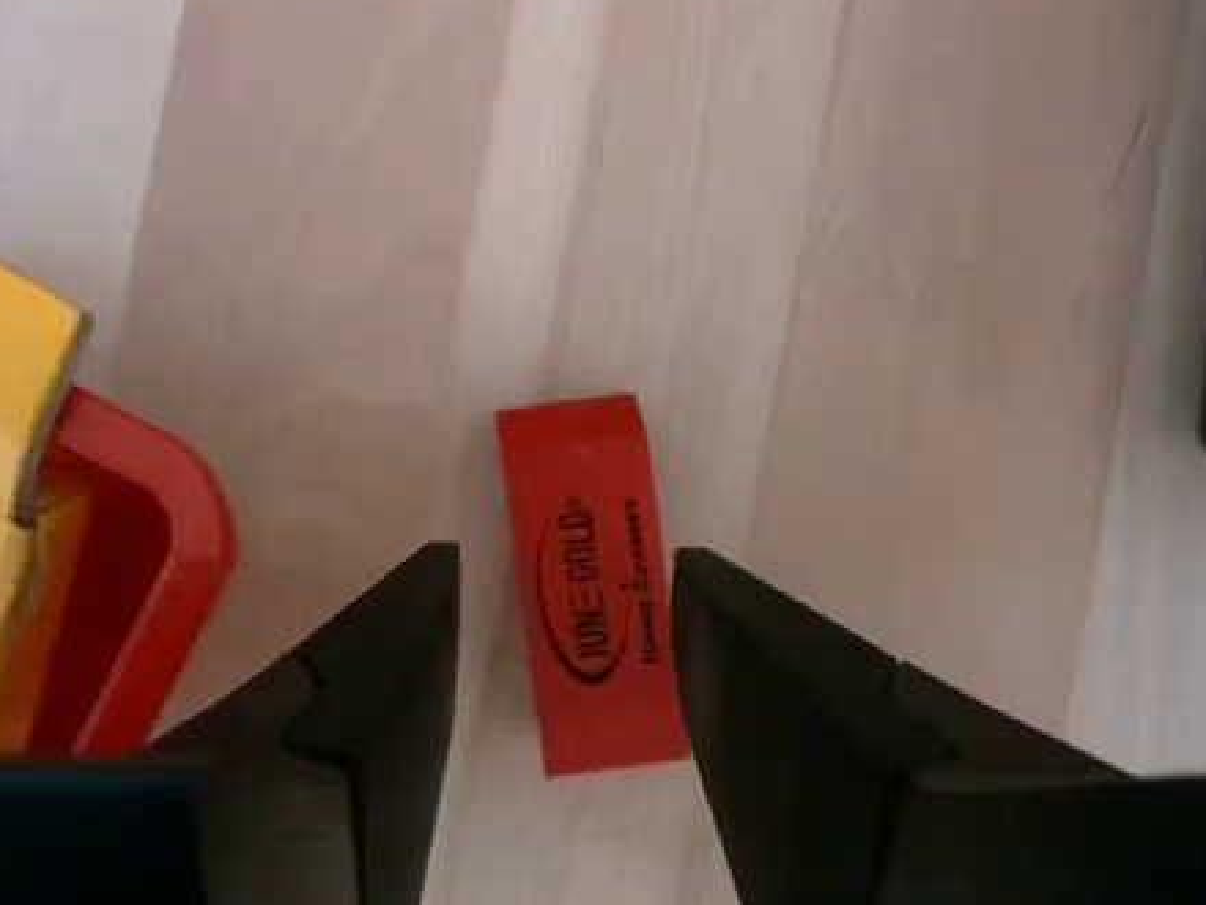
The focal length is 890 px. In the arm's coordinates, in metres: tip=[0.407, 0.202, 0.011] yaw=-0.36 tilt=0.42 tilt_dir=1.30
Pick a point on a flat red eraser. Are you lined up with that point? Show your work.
Flat red eraser: at (593, 580)
Spot straight below the gripper: (558, 576)
Offset right in the image: about 0.004 m
Offset up in the image: about 0.000 m
Image right, in the arm's axes = (cos(yaw), sin(yaw)) = (cos(-0.36), sin(-0.36)) = (0.936, -0.352)
Image up, in the arm's axes = (-sin(yaw), cos(yaw)) = (0.352, 0.936)
Move = offset right * image right + offset up * image up = 0.004 * (0.936, -0.352) + 0.000 * (0.352, 0.936) = (0.004, -0.001) m
Target = tip + move = (0.407, 0.202) + (0.004, -0.001) = (0.411, 0.201) m
Distance to move = sqrt(0.004^2 + (-0.001)^2) = 0.004 m
Lined up (within 0.02 m)? 0.004 < 0.02, so yes
